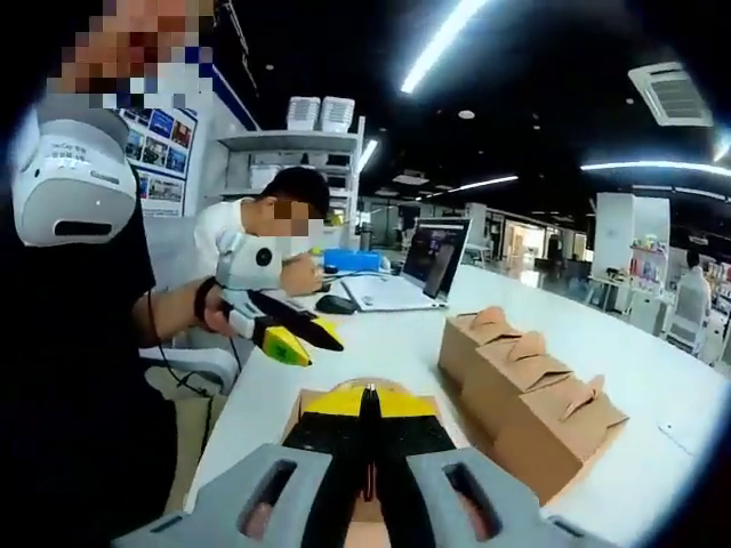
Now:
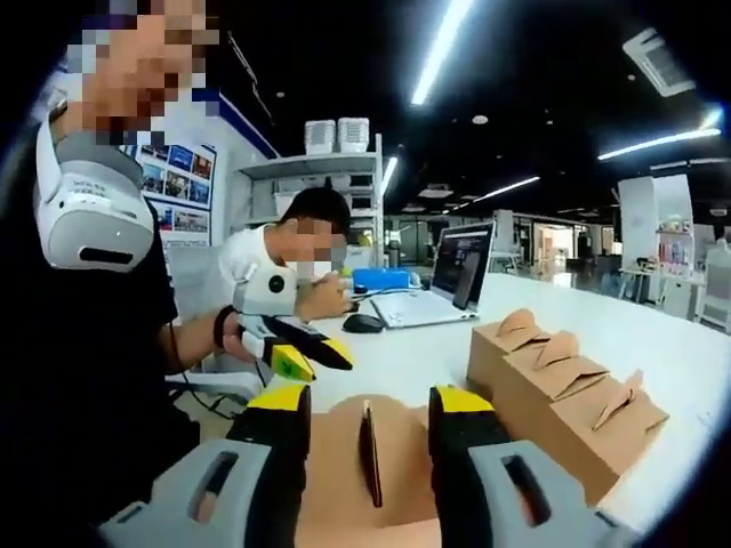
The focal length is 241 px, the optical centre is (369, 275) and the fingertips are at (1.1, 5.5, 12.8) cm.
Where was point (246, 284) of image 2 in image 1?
[230, 256]
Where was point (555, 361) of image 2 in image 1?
[525, 357]
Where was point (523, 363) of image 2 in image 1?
[495, 356]
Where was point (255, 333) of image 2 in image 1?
[244, 313]
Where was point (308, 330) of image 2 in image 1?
[297, 308]
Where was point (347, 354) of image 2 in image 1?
[337, 336]
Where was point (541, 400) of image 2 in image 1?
[512, 390]
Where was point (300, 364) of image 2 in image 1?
[295, 348]
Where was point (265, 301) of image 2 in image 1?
[251, 275]
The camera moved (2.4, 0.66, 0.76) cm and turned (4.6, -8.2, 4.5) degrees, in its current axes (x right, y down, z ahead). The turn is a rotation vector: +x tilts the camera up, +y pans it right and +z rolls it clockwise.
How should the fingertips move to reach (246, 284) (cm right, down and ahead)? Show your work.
In image 1: (230, 256)
Lens distortion: too large to triangulate
Depth by eye ≈ 26.9 cm
Right of the camera ≈ -15.2 cm
Down from the camera ≈ 1.2 cm
From the fingertips = (right, down, depth) − fingertips = (-15.2, 1.2, 26.9) − (1.1, 5.5, 12.8) = (-16.3, -4.3, 14.1) cm
Between the fingers? no
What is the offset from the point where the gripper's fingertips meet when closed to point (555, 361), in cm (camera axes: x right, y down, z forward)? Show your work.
In image 1: (525, 357)
Lens distortion: too large to triangulate
Depth by eye ≈ 17.3 cm
Right of the camera ≈ 18.3 cm
Down from the camera ≈ 8.5 cm
From the fingertips = (right, down, depth) − fingertips = (18.3, 8.5, 17.3) − (1.1, 5.5, 12.8) = (17.2, 3.0, 4.5) cm
Between the fingers? no
